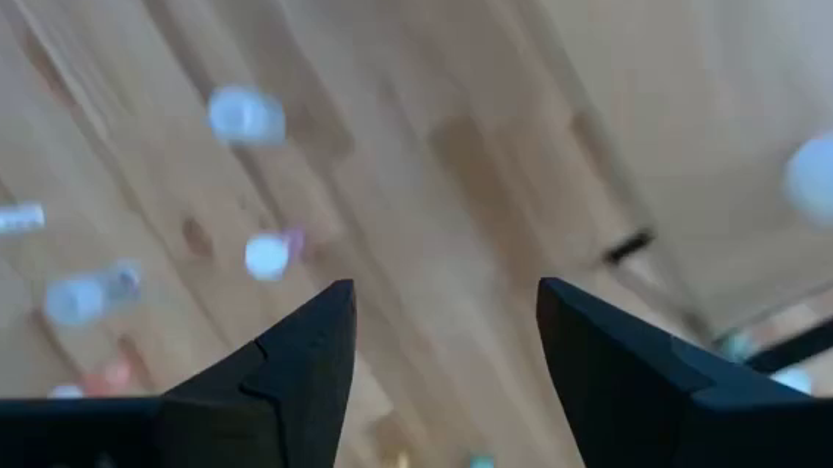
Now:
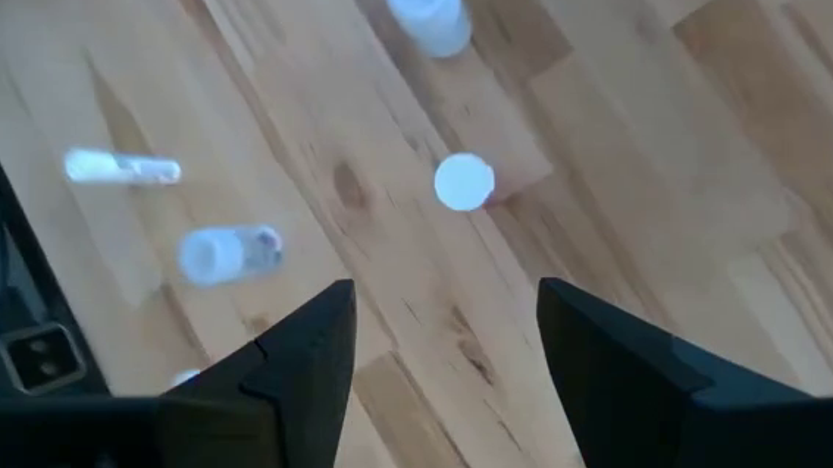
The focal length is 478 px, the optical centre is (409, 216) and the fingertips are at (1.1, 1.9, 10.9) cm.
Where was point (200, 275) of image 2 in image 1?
[69, 303]
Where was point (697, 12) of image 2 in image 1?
[439, 129]
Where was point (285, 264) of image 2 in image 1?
[143, 297]
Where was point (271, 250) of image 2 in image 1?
[130, 285]
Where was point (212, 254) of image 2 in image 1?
[80, 287]
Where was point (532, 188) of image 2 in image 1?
[332, 245]
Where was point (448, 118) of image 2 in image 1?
[269, 187]
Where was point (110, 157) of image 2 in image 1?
out of view
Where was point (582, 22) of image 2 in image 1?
[365, 126]
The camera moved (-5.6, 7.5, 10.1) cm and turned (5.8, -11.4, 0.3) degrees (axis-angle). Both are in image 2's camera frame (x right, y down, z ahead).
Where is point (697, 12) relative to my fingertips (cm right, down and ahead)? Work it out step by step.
Match in image 1: (439, 129)
Lens distortion: small
Without the rotation = (439, 129) rotated by (-5.8, 11.4, -0.3) degrees = (536, 176)
Parallax in y = 176 - 12 = 164 px
Pixels from centre = 176 - 216 = -40 px
Depth = (focal length × move down - pixels from centre × move ahead) / parallax = (478 × 7.5 - (-40) × 10.1) / 164 = (3585 - (-404)) / 164 = 3989 / 164 = 24.3 cm
Right of the camera ≈ 14.8 cm
Down from the camera ≈ -10.5 cm
From the fingertips = (right, down, depth) - fingertips = (14.8, -10.5, 24.3) - (1.1, 1.9, 10.9) = (13.7, -12.4, 13.4) cm
Would the fingertips close on that exact spot? no
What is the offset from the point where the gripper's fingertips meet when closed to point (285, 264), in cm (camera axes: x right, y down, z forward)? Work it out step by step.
Match in image 1: (143, 297)
Lens distortion: small
Without the rotation = (143, 297) rotated by (-5.8, 11.4, -0.3) degrees = (253, 340)
Parallax in y = 340 - 264 = 76 px
Pixels from centre = 340 - 216 = 124 px
Depth = (focal length × move down - pixels from centre × move ahead) / parallax = (478 × 7.5 - 124 × 10.1) / 76 = (3585 - 1252.4) / 76 = 2332.6 / 76 = 30.7 cm
Right of the camera = (x - centre x) × depth / focal length = (285 - 409) × 30.7 / 478 = -8.0 cm
Down from the camera = (y - centre y) × depth / focal length = (264 - 216) × 30.7 / 478 = 3.1 cm
From the fingertips = (right, down, depth) - fingertips = (-8.0, 3.1, 30.7) - (1.1, 1.9, 10.9) = (-9.1, 1.2, 19.8) cm
Would the fingertips close on that exact spot? no
